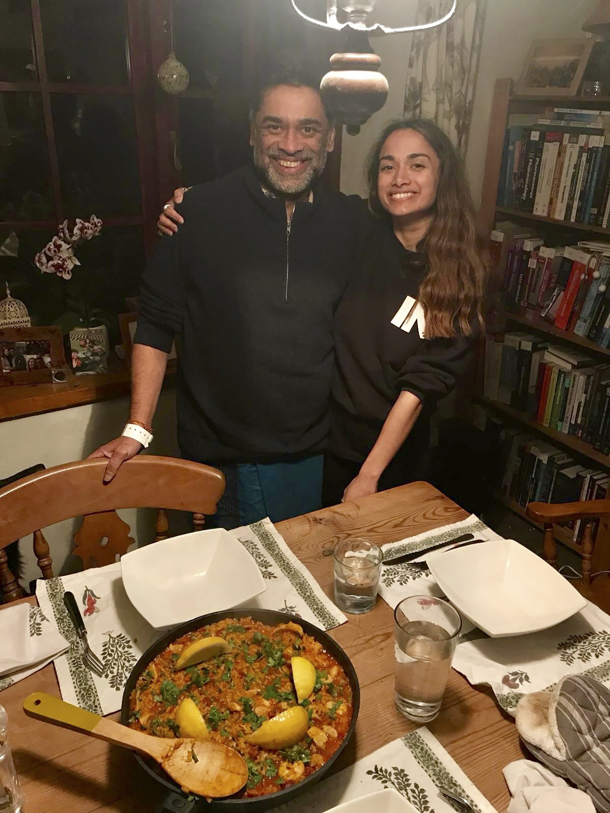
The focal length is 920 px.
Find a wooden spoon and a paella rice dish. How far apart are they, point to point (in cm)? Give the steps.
Wooden spoon: pixel (168, 752), depth ≈ 99.1 cm
Paella rice dish: pixel (249, 698), depth ≈ 109.1 cm
Gap in the image plane ≈ 8.4 cm
Depth gap = 109.1 - 99.1 = 10.0 cm
Straight-line distance = √(gap in the image plane² + depth gap²) = √(8.4² + 10.0²) = 13.1 cm
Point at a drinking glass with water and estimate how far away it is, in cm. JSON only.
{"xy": [423, 654], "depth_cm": 112.3}
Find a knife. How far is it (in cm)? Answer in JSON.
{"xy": [426, 549], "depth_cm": 142.2}
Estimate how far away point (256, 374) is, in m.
1.79
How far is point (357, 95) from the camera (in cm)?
127.5
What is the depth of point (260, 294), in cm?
175.4
